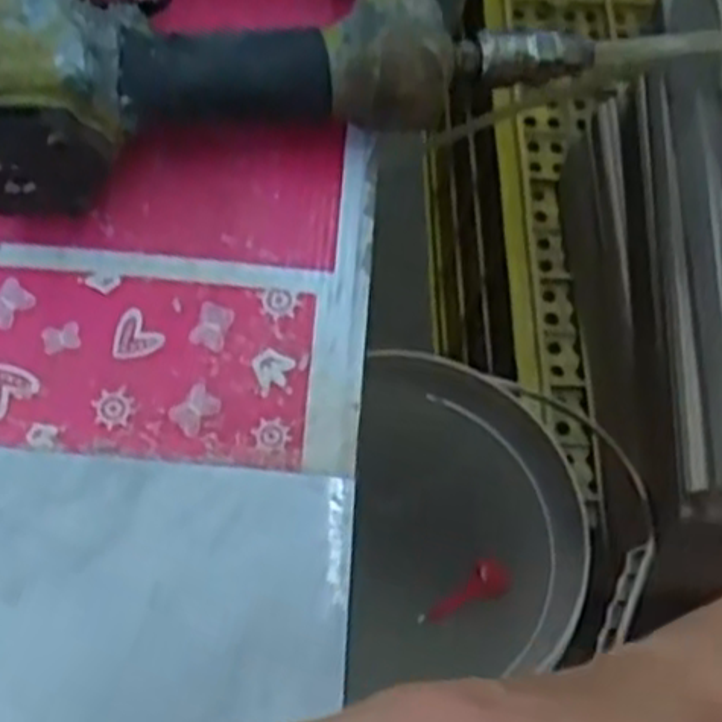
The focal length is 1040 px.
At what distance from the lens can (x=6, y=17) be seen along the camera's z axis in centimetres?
37.9

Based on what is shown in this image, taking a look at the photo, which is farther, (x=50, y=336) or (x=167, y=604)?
(x=50, y=336)

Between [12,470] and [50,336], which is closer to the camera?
[12,470]

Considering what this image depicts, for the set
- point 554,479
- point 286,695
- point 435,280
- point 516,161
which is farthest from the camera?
point 435,280

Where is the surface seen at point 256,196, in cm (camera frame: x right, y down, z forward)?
(-4.3, -6.7, 42.9)

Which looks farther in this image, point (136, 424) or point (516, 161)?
point (516, 161)

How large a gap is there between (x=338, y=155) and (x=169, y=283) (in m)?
0.09

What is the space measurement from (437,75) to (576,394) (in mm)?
459

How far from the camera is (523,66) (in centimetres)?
43.6

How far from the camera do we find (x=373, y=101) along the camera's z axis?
1.355 feet

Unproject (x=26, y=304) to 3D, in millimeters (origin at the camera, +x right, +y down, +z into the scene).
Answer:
(-131, -22, 403)

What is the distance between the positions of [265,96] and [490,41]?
0.301 feet

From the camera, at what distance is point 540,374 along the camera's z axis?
0.84 metres

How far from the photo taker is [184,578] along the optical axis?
0.35 meters

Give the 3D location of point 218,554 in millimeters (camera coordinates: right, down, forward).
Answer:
(-50, 67, 360)

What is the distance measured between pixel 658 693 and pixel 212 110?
0.899 feet

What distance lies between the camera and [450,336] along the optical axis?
3.655ft

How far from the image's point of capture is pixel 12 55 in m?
0.37

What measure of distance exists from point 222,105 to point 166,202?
44mm

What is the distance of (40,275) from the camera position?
1.334ft

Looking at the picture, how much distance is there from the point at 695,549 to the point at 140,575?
0.51m

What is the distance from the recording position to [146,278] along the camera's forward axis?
410 millimetres

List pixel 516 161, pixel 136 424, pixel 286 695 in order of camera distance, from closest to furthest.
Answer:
1. pixel 286 695
2. pixel 136 424
3. pixel 516 161
